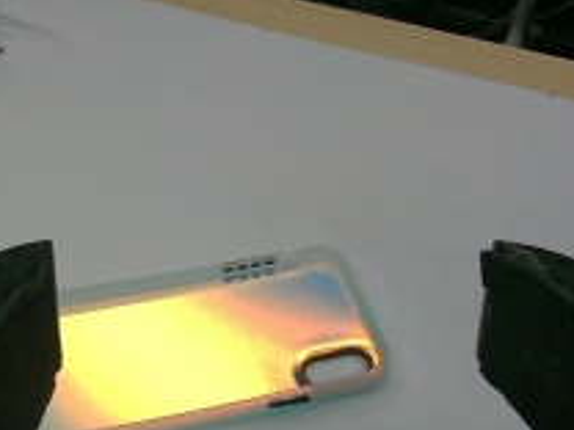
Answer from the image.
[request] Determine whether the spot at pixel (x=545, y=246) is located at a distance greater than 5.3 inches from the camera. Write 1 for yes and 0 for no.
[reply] 1
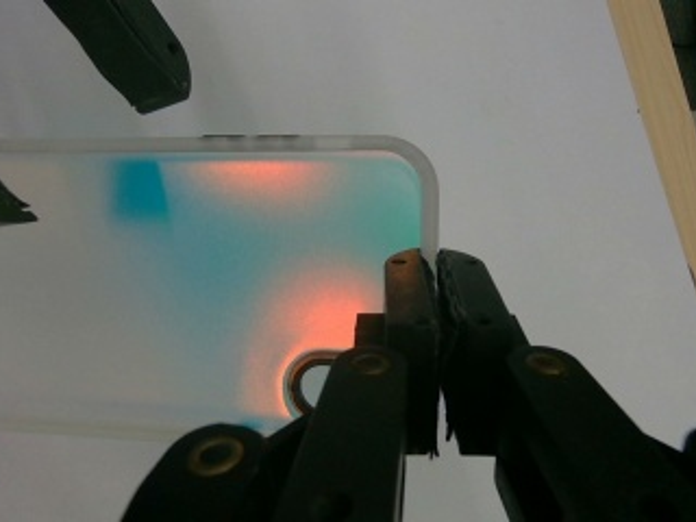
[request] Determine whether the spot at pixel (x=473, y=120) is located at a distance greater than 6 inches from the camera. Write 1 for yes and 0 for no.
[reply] 1
